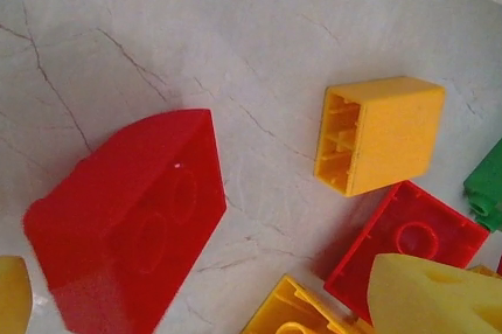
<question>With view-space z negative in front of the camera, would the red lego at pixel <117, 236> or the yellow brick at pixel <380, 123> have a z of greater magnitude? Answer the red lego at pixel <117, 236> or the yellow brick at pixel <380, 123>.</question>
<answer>The yellow brick.</answer>
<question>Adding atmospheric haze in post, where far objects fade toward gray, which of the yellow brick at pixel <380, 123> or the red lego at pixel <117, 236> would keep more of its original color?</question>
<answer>The red lego.</answer>
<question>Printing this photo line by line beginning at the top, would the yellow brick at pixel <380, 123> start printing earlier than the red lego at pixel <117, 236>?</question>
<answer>Yes.</answer>
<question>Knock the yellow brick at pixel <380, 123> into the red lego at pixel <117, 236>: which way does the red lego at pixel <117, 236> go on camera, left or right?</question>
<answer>Left.</answer>
